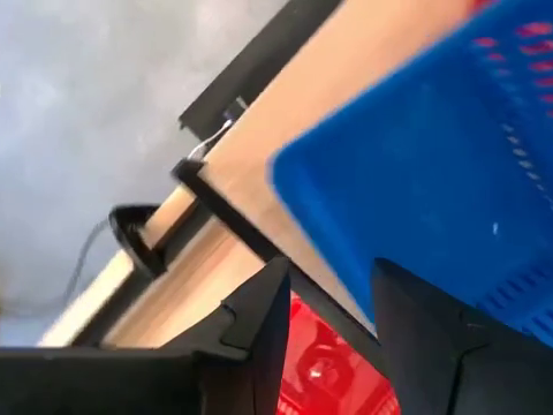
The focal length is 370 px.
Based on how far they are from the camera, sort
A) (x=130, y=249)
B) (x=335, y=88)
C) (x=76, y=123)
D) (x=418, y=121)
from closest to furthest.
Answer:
(x=418, y=121) < (x=335, y=88) < (x=130, y=249) < (x=76, y=123)

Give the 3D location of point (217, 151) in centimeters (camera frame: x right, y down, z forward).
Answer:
(-3.6, -3.4, 23.3)

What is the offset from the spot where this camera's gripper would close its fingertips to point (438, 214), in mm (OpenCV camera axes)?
(77, -16, 103)

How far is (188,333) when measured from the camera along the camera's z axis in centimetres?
6.4

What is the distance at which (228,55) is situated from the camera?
1.22 metres

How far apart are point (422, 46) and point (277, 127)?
9.9 centimetres

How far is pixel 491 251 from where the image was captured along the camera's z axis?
20.8 cm

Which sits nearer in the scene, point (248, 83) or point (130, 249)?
point (130, 249)

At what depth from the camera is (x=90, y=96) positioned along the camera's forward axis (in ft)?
4.19

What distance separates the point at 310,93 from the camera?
0.23 meters

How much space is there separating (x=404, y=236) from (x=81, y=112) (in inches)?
52.32

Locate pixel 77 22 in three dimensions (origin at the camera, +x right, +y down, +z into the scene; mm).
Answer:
(-658, -616, 1286)

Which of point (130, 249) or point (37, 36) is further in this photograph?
point (37, 36)

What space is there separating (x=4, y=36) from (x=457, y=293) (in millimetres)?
1632

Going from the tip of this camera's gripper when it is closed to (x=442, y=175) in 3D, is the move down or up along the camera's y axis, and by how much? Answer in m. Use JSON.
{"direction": "up", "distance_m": 0.038}

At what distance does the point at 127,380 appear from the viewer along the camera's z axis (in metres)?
0.04

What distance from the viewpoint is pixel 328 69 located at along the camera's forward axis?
0.22 metres

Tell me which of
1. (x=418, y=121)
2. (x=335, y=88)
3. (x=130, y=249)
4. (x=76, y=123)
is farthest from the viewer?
(x=76, y=123)

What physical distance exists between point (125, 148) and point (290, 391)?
1088 mm

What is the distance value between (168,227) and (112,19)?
1.18 meters

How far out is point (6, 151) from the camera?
4.312ft

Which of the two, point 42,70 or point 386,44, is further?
point 42,70

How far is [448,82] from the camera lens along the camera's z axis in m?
0.19

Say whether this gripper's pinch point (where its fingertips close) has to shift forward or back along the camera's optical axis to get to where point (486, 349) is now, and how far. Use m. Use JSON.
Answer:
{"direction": "back", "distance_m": 0.053}

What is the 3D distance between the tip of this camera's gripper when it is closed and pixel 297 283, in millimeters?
94

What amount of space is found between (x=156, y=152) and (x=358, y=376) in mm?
1054

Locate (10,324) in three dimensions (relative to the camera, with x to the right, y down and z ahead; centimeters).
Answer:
(-88.8, 39.3, 130.4)
